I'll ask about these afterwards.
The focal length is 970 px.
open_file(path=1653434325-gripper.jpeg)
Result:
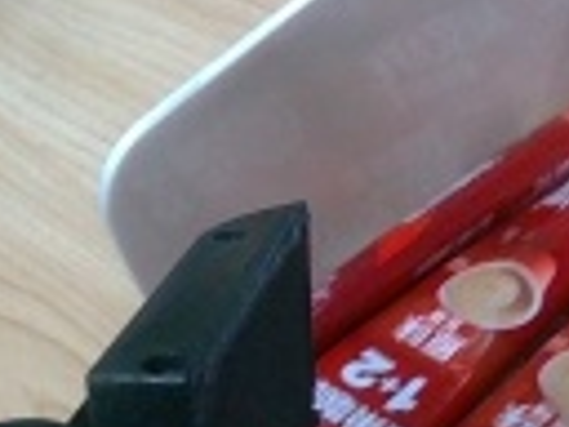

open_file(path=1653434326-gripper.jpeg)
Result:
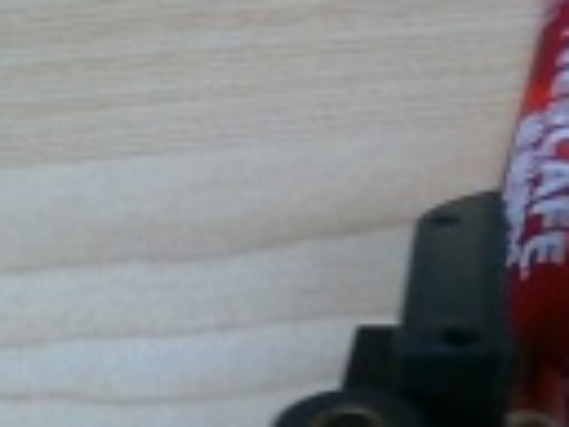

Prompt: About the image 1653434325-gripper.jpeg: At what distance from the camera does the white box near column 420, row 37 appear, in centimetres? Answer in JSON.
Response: {"result_cm": 14}

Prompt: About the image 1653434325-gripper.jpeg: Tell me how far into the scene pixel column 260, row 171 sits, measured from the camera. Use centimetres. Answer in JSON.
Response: {"result_cm": 14}

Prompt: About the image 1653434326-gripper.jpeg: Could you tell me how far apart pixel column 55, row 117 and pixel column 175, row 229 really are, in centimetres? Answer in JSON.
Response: {"result_cm": 3}

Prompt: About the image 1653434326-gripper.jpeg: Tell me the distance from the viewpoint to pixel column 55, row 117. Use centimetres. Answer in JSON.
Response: {"result_cm": 17}

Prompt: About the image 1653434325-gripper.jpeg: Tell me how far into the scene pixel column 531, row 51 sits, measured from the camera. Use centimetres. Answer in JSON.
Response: {"result_cm": 17}

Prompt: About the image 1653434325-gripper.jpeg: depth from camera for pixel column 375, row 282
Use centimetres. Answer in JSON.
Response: {"result_cm": 15}

